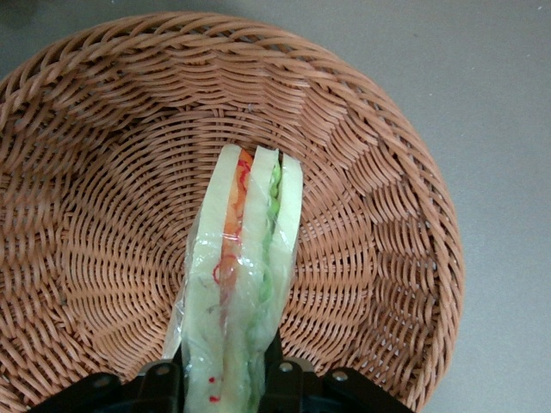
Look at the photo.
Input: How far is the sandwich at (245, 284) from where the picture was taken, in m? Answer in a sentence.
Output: In this image, the depth of the sandwich at (245, 284) is roughly 0.139 m.
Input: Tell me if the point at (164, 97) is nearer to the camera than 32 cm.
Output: Yes
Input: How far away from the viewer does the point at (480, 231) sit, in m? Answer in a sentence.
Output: The point at (480, 231) has a depth from the camera of 0.225 m.
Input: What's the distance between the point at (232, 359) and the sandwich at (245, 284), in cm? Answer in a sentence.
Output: The estimated distance from the sandwich at (245, 284) to the point at (232, 359) is 2.9 cm.
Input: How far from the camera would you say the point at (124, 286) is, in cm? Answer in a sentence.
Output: The range from the camera to the point at (124, 286) is 22.9 cm.
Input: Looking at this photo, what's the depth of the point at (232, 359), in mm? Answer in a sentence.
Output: The z-distance from the camera to the point at (232, 359) is 128 mm.
